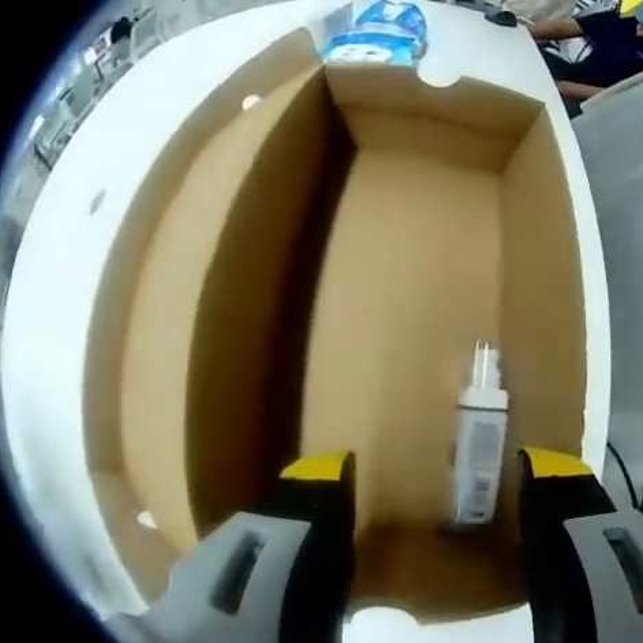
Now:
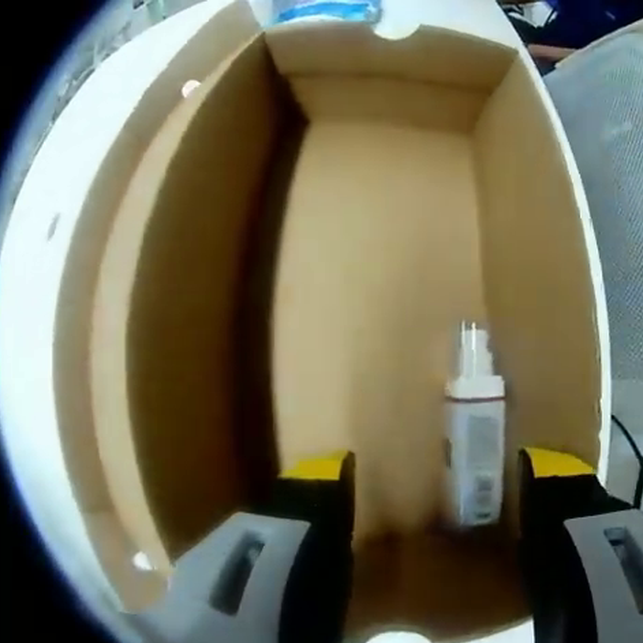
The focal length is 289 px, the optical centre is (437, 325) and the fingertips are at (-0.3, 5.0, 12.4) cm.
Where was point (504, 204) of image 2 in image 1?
[522, 241]
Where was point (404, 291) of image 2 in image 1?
[430, 311]
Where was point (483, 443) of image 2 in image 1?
[485, 447]
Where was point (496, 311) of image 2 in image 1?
[507, 335]
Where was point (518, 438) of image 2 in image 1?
[516, 445]
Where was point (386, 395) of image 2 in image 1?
[405, 400]
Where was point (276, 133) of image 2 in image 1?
[327, 156]
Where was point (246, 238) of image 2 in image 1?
[295, 249]
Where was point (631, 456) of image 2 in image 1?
[623, 484]
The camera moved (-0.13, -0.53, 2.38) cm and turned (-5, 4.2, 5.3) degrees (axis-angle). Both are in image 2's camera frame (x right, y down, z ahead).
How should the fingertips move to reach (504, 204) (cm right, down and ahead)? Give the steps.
Match in image 1: (522, 241)
Lens distortion: small
With the camera's turn undone = (522, 241) rotated by (5, -4.2, -5.3) degrees = (492, 208)
Parallax in x = 492 - 504 = -12 px
Pixels from centre = 492 - 437 = 55 px
Depth = (focal length · move right - pixels from centre · move ahead) / parallax = (289 · (-0.13) - 55 · 2.38) / (-12) = (-37.57 - 130.9) / (-12) = -168.47 / (-12) = 14.0 cm
Right of the camera ≈ 3.6 cm
Down from the camera ≈ -6.4 cm
From the fingertips = (right, down, depth) - fingertips = (3.6, -6.4, 14.0) - (-0.3, 5.0, 12.4) = (3.9, -11.4, 1.6) cm
Between the fingers? no
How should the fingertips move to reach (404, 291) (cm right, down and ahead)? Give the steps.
Match in image 1: (430, 311)
Lens distortion: small
With the camera's turn undone = (430, 311) rotated by (5, -4.2, -5.3) degrees = (406, 287)
Parallax in y = 287 - 291 = -4 px, too small to triangulate
Depth by eye ≈ 16.1 cm
Right of the camera = (x - centre x) · depth / focal length = (404 - 437) · 16.1 / 289 = -1.8 cm
Down from the camera = (y - centre y) · depth / focal length = (291 - 325) · 16.1 / 289 = -1.9 cm
From the fingertips = (right, down, depth) - fingertips = (-1.8, -1.9, 16.1) - (-0.3, 5.0, 12.4) = (-1.5, -6.9, 3.7) cm
Between the fingers? no
